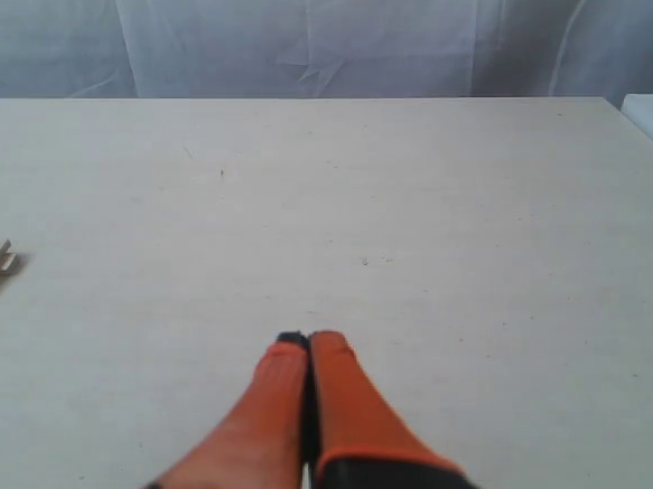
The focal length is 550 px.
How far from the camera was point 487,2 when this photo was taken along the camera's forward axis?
0.725 m

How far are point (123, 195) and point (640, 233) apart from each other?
44.5 centimetres

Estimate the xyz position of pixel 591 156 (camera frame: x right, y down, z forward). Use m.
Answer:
(0.271, -0.091, 0.574)

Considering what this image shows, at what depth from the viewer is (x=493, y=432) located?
30.6 cm

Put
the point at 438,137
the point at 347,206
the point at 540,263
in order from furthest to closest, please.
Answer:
the point at 438,137 > the point at 347,206 > the point at 540,263

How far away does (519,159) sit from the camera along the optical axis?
0.566 m

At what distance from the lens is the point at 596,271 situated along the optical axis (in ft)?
1.377

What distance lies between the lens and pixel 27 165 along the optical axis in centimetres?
55.3

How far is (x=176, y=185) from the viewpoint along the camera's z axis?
1.709 feet

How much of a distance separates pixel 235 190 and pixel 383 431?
0.450 metres

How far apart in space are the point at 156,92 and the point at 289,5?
0.791 ft

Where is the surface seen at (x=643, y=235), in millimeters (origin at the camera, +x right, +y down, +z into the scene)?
(256, -8, 458)

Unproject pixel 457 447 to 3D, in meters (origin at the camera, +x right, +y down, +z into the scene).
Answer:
(0.069, 0.106, 0.298)

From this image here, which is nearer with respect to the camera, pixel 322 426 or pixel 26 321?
pixel 322 426

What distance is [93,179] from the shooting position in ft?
1.732

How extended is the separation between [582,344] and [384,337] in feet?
0.409

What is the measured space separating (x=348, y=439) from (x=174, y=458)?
9.57 inches

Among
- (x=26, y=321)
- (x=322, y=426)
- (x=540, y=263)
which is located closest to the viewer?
(x=322, y=426)

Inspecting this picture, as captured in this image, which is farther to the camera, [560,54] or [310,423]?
[560,54]

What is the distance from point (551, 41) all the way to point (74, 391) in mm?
720

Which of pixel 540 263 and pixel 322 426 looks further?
pixel 540 263

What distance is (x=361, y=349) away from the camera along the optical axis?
354mm

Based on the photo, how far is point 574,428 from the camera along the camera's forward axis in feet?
1.013
